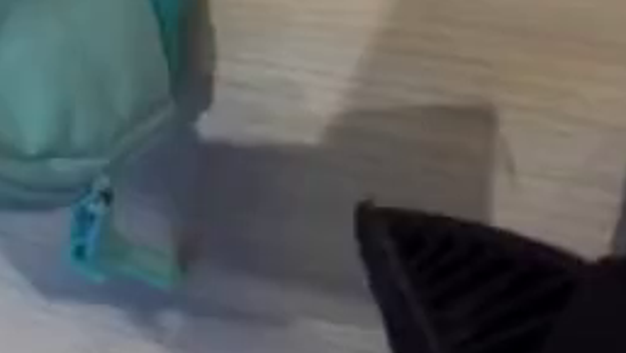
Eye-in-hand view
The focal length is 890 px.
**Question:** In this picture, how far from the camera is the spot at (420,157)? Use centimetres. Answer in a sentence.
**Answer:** The camera is separated from the spot at (420,157) by 23.0 cm.

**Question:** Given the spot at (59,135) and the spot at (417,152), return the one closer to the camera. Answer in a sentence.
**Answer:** Out of the spot at (59,135) and the spot at (417,152), closest to the camera is the spot at (59,135).

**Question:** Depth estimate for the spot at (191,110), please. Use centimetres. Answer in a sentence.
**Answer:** The depth of the spot at (191,110) is 22.9 cm.

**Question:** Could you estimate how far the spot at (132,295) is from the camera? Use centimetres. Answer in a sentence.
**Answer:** The spot at (132,295) is at a depth of 24.8 cm.

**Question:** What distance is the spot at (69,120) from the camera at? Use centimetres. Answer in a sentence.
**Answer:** The camera is separated from the spot at (69,120) by 16.8 cm.

